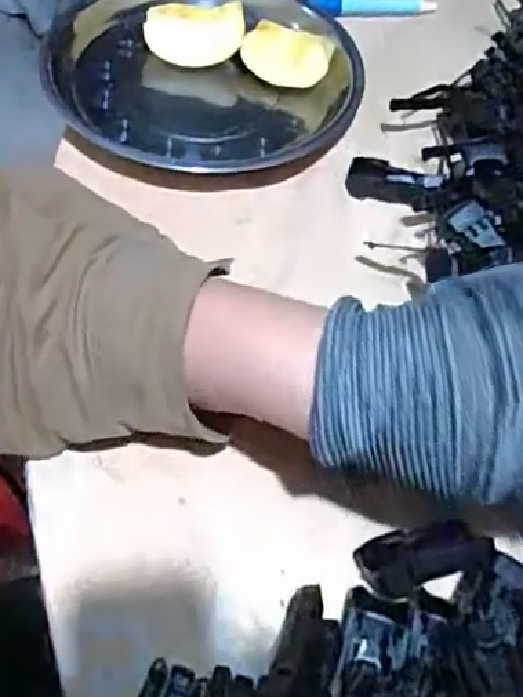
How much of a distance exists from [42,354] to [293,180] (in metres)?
0.192

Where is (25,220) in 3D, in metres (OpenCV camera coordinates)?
(-0.088, -0.048, 0.283)

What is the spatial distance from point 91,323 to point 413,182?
0.688 feet

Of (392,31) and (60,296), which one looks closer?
(60,296)

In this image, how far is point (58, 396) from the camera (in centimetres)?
29.0

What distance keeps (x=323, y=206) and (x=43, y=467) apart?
0.195 meters

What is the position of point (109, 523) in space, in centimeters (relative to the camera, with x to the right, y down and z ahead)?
(-5.8, 6.2, 31.4)

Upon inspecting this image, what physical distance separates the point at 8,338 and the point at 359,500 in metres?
0.148

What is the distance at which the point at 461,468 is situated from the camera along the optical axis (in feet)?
0.808

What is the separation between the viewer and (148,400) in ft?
0.942

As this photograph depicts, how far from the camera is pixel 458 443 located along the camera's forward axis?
24.7 centimetres

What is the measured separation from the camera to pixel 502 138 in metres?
0.380

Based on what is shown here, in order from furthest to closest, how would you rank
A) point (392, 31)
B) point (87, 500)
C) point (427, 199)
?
1. point (392, 31)
2. point (427, 199)
3. point (87, 500)

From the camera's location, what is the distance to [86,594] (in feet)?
0.984

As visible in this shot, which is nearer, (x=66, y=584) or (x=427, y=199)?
(x=66, y=584)

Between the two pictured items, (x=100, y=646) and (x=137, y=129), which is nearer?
(x=100, y=646)

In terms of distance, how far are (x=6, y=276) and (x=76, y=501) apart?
0.090 meters

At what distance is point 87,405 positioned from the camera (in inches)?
11.42

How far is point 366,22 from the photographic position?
0.517 meters

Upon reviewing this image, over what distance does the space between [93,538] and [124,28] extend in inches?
12.33

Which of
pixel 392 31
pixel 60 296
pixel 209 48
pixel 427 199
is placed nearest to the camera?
pixel 60 296

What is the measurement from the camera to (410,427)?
25.1cm

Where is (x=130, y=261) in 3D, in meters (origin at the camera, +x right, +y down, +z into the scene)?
(-0.049, -0.033, 0.290)
